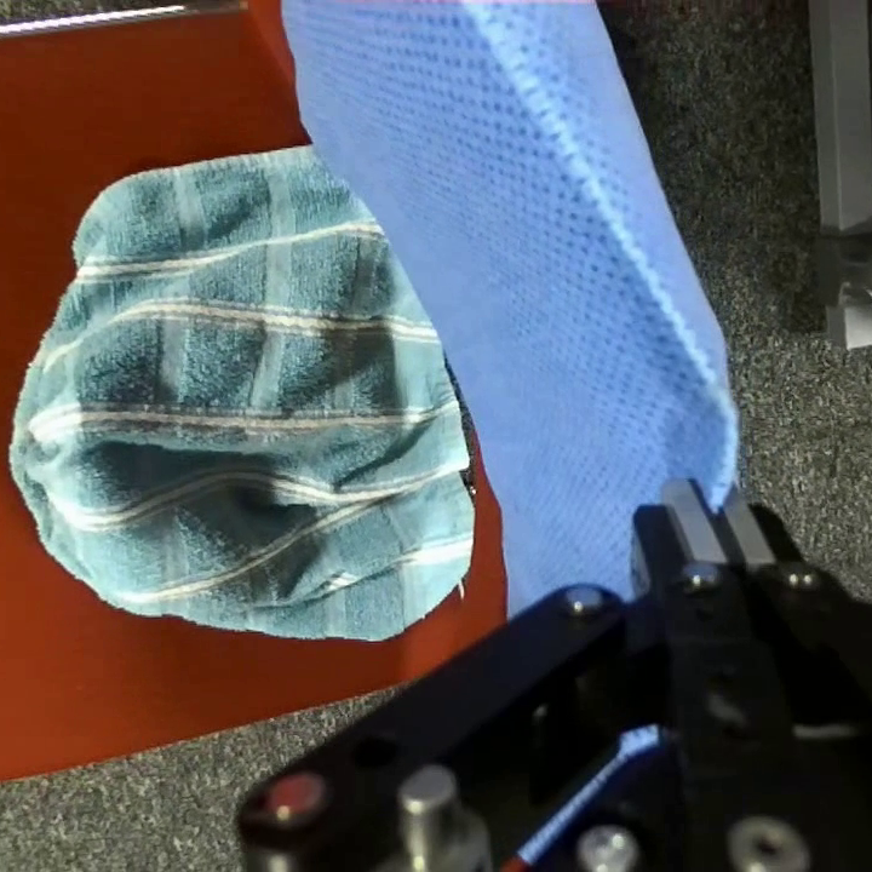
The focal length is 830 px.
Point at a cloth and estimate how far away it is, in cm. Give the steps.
Position in the image: (239, 449)
Opposite edges: (198, 165), (263, 631)
Size in the image = sqrt((263 - 198)^2 + (631 - 165)^2) = 471 px
Actual size: about 28.2 cm
Distance = focal length * actual size / size in the image = 830 * 28.2 / 471 = 49.7 cm
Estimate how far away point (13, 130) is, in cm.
44.6
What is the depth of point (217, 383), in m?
0.437
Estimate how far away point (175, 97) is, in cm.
45.6
